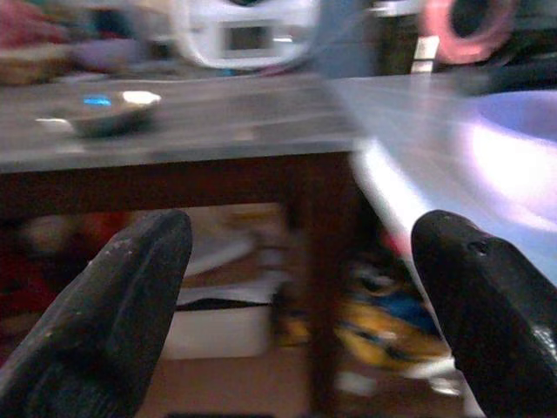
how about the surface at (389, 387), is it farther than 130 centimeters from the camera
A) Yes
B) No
B
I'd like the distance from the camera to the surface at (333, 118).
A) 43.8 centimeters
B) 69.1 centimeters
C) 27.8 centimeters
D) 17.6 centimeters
A
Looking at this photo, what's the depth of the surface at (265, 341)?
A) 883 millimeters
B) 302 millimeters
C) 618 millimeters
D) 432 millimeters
A
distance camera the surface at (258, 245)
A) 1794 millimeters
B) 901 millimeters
B
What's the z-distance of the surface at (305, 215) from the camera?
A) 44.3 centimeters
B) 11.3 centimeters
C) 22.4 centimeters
A
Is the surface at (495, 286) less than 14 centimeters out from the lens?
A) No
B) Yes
B
